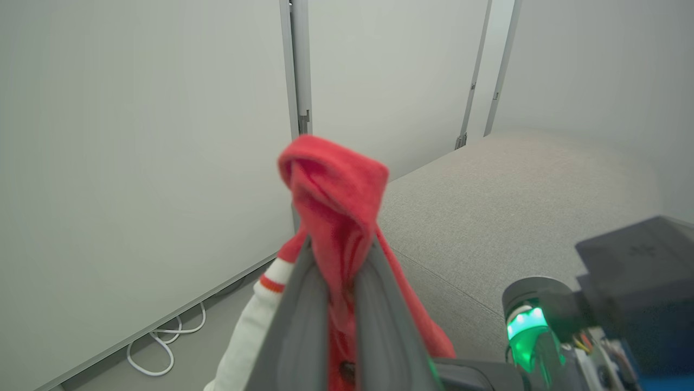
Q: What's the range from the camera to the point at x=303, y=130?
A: That's 76.9 centimeters.
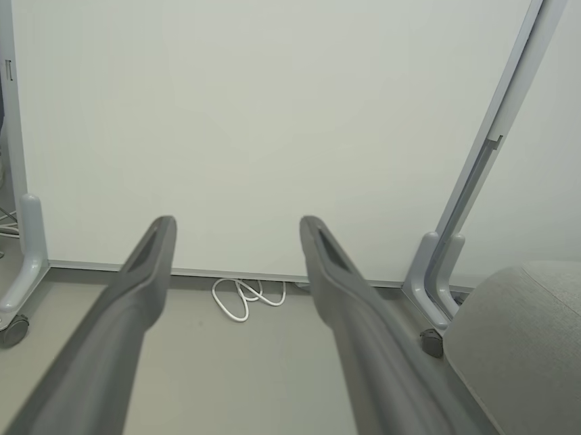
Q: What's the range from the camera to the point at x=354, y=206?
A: That's 81.1 centimeters.
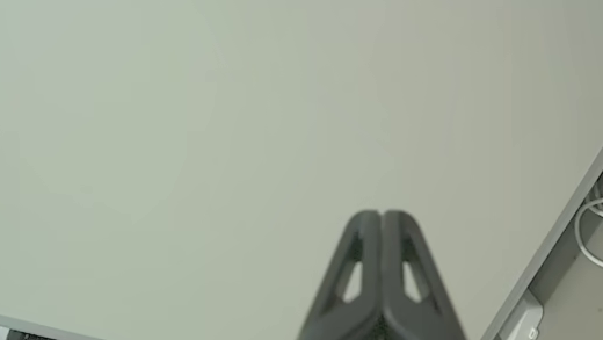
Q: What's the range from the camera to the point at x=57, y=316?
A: That's 95.8 centimeters.
